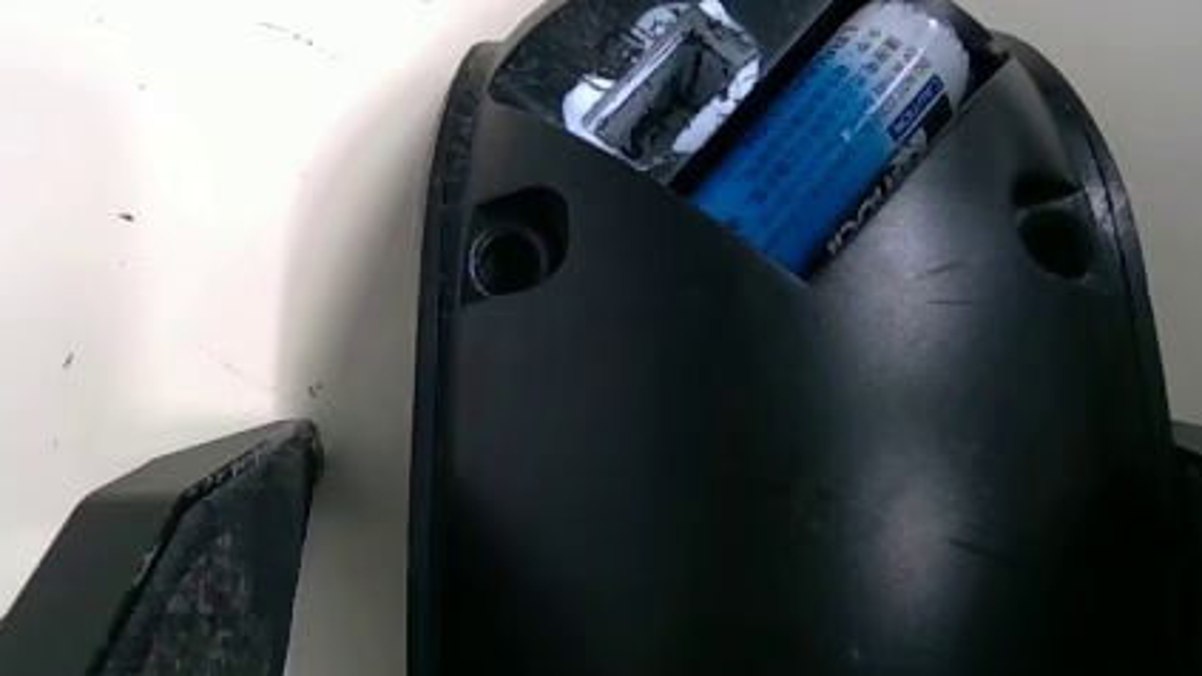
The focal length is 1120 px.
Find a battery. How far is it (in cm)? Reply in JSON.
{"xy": [879, 92], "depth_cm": 9.3}
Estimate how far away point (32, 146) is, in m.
0.12
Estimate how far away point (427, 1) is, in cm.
11.9
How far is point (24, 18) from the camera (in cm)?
12.1
